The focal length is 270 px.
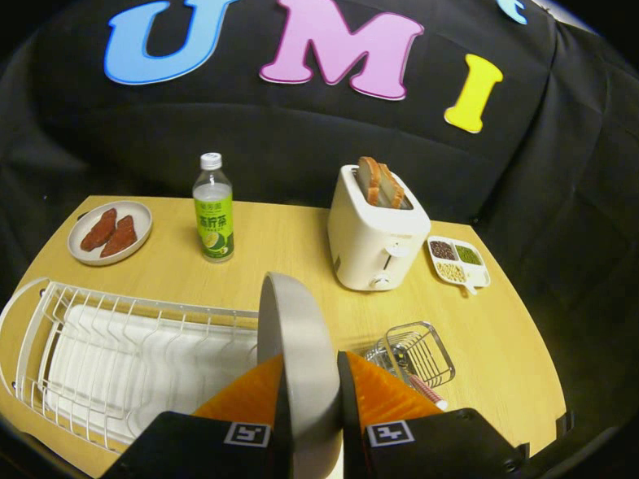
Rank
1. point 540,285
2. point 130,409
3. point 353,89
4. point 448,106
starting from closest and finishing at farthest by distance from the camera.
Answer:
point 130,409
point 353,89
point 448,106
point 540,285

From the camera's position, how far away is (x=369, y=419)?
2.84 inches

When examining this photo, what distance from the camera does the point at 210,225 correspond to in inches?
14.72

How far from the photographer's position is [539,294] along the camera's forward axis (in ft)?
2.391

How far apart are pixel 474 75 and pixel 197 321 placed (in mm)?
929

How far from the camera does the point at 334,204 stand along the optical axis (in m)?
0.498

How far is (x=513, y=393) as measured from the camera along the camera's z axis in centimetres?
29.4

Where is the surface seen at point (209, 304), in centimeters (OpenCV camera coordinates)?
(-16.7, 11.2, 36.9)

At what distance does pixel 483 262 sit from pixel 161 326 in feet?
2.250

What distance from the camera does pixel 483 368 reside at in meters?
0.342

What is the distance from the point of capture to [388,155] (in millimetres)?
656

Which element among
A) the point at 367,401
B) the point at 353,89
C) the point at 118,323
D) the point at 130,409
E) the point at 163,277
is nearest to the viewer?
the point at 367,401

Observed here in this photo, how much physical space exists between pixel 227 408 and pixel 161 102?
2.015 ft

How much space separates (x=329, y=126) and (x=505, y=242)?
0.843 metres

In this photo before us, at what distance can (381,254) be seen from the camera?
0.382 m

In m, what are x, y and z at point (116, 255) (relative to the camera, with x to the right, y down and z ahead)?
(-0.351, 0.028, 0.364)

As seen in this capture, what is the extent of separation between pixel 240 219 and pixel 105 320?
0.355 metres

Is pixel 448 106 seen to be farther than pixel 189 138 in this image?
Yes

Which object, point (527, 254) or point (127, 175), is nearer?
point (127, 175)

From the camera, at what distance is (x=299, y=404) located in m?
0.085

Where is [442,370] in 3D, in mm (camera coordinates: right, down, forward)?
(193, 233, 336)

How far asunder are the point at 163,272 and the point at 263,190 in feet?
1.136

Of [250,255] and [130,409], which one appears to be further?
[250,255]
